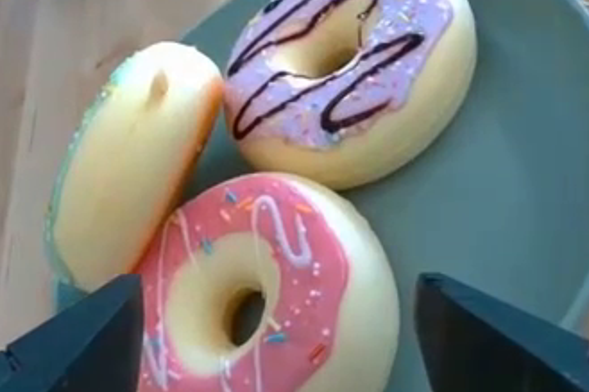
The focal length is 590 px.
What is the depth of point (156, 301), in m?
0.157
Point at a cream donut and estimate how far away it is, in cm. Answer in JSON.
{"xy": [145, 126], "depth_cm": 15.7}
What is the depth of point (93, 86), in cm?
30.4
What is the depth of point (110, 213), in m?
0.157
